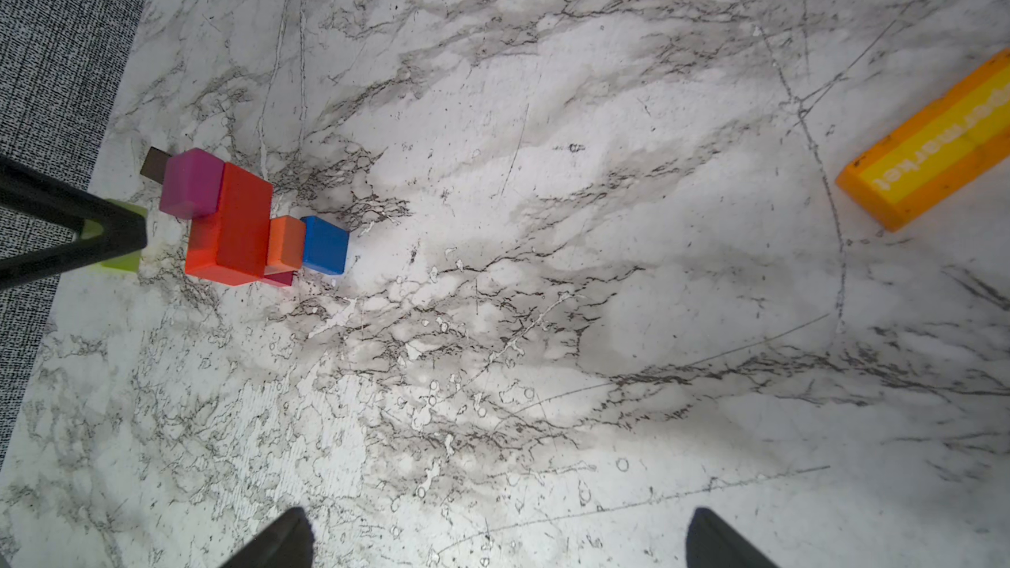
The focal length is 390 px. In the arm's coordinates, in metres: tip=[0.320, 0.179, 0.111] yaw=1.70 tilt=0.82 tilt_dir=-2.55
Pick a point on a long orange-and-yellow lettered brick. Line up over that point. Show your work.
Long orange-and-yellow lettered brick: at (950, 141)
Where the gripper would land: (586, 476)
Error right in the image ≈ 0.140 m
Error up in the image ≈ 0.113 m
Image right, in the arm's axes = (cos(yaw), sin(yaw)) = (cos(1.70), sin(1.70)) = (-0.129, 0.992)
Image up, in the arm's axes = (-sin(yaw), cos(yaw)) = (-0.992, -0.129)
Move = error right * image right + error up * image up = 0.140 * (-0.129, 0.992) + 0.113 * (-0.992, -0.129) = (-0.130, 0.124) m
New position = tip + move = (0.320, 0.179) + (-0.130, 0.124) = (0.190, 0.303) m
Length of the move = sqrt((-0.130)^2 + 0.124^2) = 0.180 m
Lined up before the move (within 0.02 m)? 0.180 >= 0.02, so no
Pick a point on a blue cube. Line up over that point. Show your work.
Blue cube: at (324, 246)
Where the gripper would land: (586, 476)
Error right in the image ≈ -0.164 m
Error up in the image ≈ 0.130 m
Image right, in the arm's axes = (cos(yaw), sin(yaw)) = (cos(1.70), sin(1.70)) = (-0.129, 0.992)
Image up, in the arm's axes = (-sin(yaw), cos(yaw)) = (-0.992, -0.129)
Move = error right * image right + error up * image up = -0.164 * (-0.129, 0.992) + 0.130 * (-0.992, -0.129) = (-0.108, -0.179) m
New position = tip + move = (0.320, 0.179) + (-0.108, -0.179) = (0.212, 0.000) m
Length of the move = sqrt((-0.108)^2 + (-0.179)^2) = 0.209 m
Lined up before the move (within 0.02 m)? 0.209 >= 0.02, so no
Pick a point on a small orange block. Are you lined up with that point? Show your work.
Small orange block: at (285, 240)
Where the gripper would land: (586, 476)
Error right in the image ≈ -0.168 m
Error up in the image ≈ 0.125 m
Image right, in the arm's axes = (cos(yaw), sin(yaw)) = (cos(1.70), sin(1.70)) = (-0.129, 0.992)
Image up, in the arm's axes = (-sin(yaw), cos(yaw)) = (-0.992, -0.129)
Move = error right * image right + error up * image up = -0.168 * (-0.129, 0.992) + 0.125 * (-0.992, -0.129) = (-0.102, -0.183) m
New position = tip + move = (0.320, 0.179) + (-0.102, -0.183) = (0.218, -0.004) m
Length of the move = sqrt((-0.102)^2 + (-0.183)^2) = 0.210 m
Lined up (within 0.02 m)? 0.210 >= 0.02, so no
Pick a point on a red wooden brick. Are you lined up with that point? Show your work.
Red wooden brick: at (242, 219)
Where the gripper would land: (586, 476)
Error right in the image ≈ -0.182 m
Error up in the image ≈ 0.131 m
Image right, in the arm's axes = (cos(yaw), sin(yaw)) = (cos(1.70), sin(1.70)) = (-0.129, 0.992)
Image up, in the arm's axes = (-sin(yaw), cos(yaw)) = (-0.992, -0.129)
Move = error right * image right + error up * image up = -0.182 * (-0.129, 0.992) + 0.131 * (-0.992, -0.129) = (-0.106, -0.197) m
New position = tip + move = (0.320, 0.179) + (-0.106, -0.197) = (0.214, -0.018) m
Length of the move = sqrt((-0.106)^2 + (-0.197)^2) = 0.224 m
Lined up (within 0.02 m)? 0.224 >= 0.02, so no
